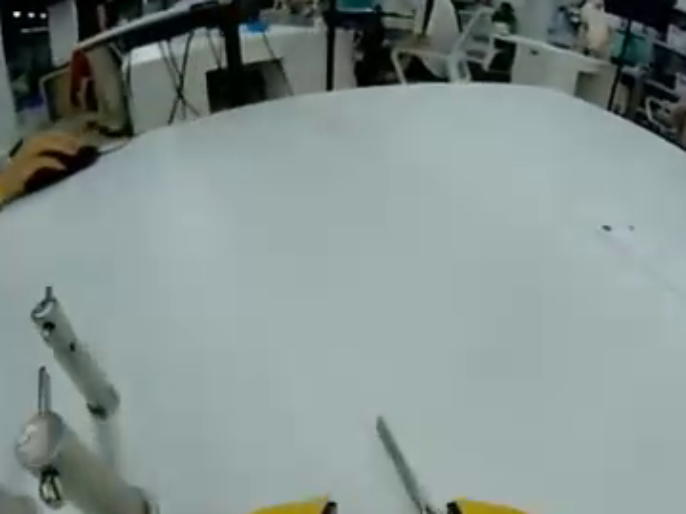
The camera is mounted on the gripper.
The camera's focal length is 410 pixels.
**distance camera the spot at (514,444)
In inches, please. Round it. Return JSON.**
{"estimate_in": 6}

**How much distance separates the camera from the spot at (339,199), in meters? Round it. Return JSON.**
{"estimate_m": 0.31}

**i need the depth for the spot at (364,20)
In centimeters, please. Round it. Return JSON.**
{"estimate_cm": 162}

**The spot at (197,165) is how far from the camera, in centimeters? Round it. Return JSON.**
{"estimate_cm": 39}

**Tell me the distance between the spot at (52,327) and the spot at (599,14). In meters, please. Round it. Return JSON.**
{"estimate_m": 4.66}

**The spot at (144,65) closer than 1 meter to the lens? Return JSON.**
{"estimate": false}

